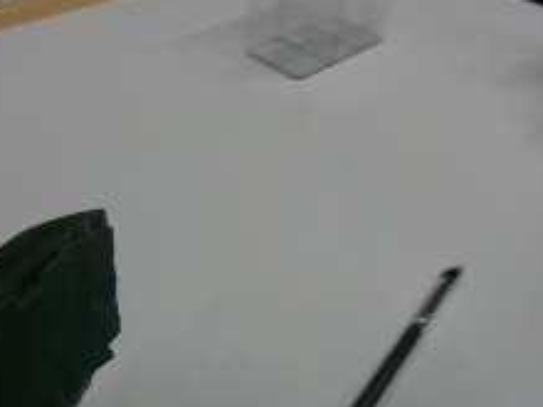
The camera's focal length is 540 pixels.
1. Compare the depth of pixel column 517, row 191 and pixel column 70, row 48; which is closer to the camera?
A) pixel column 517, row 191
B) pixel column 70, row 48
A
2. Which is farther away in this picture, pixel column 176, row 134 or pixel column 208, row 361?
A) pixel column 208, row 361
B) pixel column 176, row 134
B
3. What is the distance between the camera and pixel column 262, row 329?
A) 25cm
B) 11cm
A
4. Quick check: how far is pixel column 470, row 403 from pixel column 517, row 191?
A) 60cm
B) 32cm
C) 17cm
C
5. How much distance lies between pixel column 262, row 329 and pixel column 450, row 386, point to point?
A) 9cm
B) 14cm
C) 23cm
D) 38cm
A
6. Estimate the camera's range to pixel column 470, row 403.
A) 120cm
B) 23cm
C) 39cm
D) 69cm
B
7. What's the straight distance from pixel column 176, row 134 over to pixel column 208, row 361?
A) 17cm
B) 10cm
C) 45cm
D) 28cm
A
